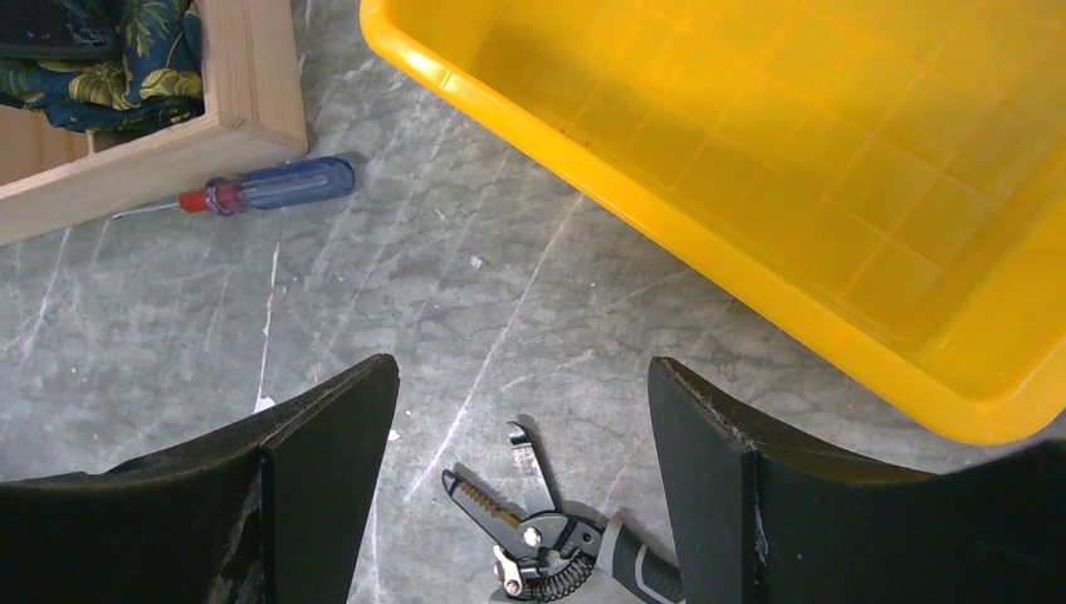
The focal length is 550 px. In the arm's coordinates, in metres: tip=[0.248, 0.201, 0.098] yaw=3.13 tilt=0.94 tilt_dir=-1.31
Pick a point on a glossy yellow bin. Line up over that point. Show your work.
Glossy yellow bin: pixel (820, 139)
Spot straight below the gripper: (603, 348)
Error right in the picture ≈ 0.084 m
Error up in the picture ≈ 0.080 m
Picture right, in the arm's axes = (cos(yaw), sin(yaw)) = (cos(3.13), sin(3.13)) = (-1.000, 0.012)
Picture up, in the arm's axes = (-sin(yaw), cos(yaw)) = (-0.012, -1.000)
Move = error right × picture right + error up × picture up = 0.084 × (-1.000, 0.012) + 0.080 × (-0.012, -1.000) = (-0.085, -0.079) m
Target = tip + move = (0.248, 0.201) + (-0.085, -0.079) = (0.163, 0.122) m
Distance to move = √((-0.085)² + (-0.079)²) = 0.116 m
Lined up before the move (within 0.02 m)? 0.116 ≥ 0.02, so no
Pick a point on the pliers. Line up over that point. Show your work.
Pliers: pixel (538, 579)
Spot straight below the gripper: (603, 348)
Error right in the picture ≈ -0.028 m
Error up in the picture ≈ -0.101 m
Picture right, in the arm's axes = (cos(yaw), sin(yaw)) = (cos(3.13), sin(3.13)) = (-1.000, 0.012)
Picture up, in the arm's axes = (-sin(yaw), cos(yaw)) = (-0.012, -1.000)
Move = error right × picture right + error up × picture up = -0.028 × (-1.000, 0.012) + (-0.101) × (-0.012, -1.000) = (0.029, 0.101) m
Target = tip + move = (0.248, 0.201) + (0.029, 0.101) = (0.277, 0.302) m
Distance to move = √(0.029² + 0.101²) = 0.105 m
Lined up before the move (within 0.02 m)? 0.105 ≥ 0.02, so no
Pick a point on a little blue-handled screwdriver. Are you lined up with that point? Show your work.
Little blue-handled screwdriver: pixel (298, 183)
Spot straight below the gripper: (603, 348)
Error right in the picture ≈ -0.147 m
Error up in the picture ≈ 0.077 m
Picture right, in the arm's axes = (cos(yaw), sin(yaw)) = (cos(3.13), sin(3.13)) = (-1.000, 0.012)
Picture up, in the arm's axes = (-sin(yaw), cos(yaw)) = (-0.012, -1.000)
Move = error right × picture right + error up × picture up = -0.147 × (-1.000, 0.012) + 0.077 × (-0.012, -1.000) = (0.146, -0.079) m
Target = tip + move = (0.248, 0.201) + (0.146, -0.079) = (0.394, 0.122) m
Distance to move = √(0.146² + (-0.079)²) = 0.166 m
Lined up (within 0.02 m)? 0.166 ≥ 0.02, so no
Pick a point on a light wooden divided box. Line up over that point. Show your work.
Light wooden divided box: pixel (76, 176)
Spot straight below the gripper: (603, 348)
Error right in the picture ≈ -0.241 m
Error up in the picture ≈ 0.079 m
Picture right, in the arm's axes = (cos(yaw), sin(yaw)) = (cos(3.13), sin(3.13)) = (-1.000, 0.012)
Picture up, in the arm's axes = (-sin(yaw), cos(yaw)) = (-0.012, -1.000)
Move = error right × picture right + error up × picture up = -0.241 × (-1.000, 0.012) + 0.079 × (-0.012, -1.000) = (0.240, -0.082) m
Target = tip + move = (0.248, 0.201) + (0.240, -0.082) = (0.488, 0.119) m
Distance to move = √(0.240² + (-0.082)²) = 0.254 m
Lined up before the move (within 0.02 m)? 0.254 ≥ 0.02, so no
